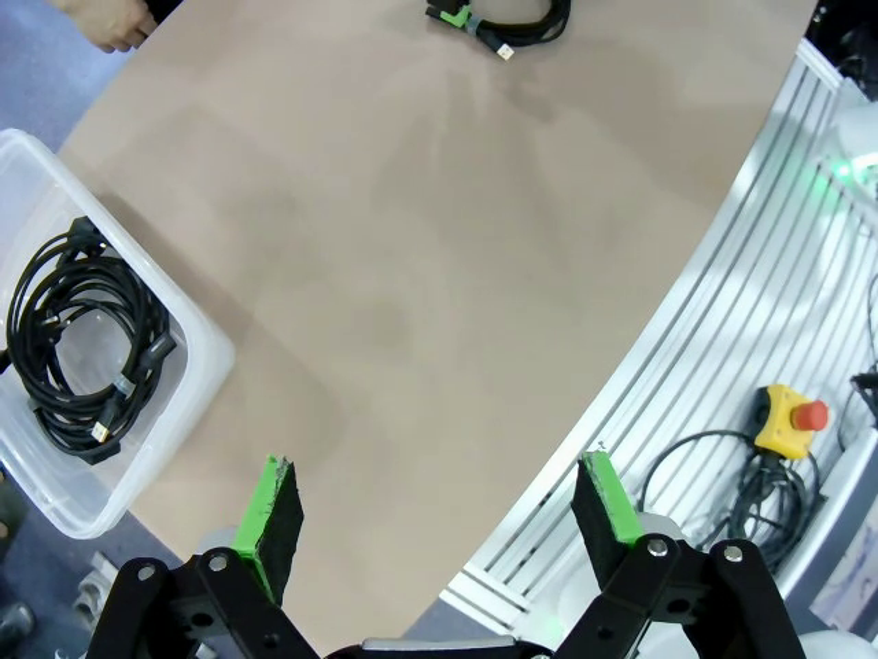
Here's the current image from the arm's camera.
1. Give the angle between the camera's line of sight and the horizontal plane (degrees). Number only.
87
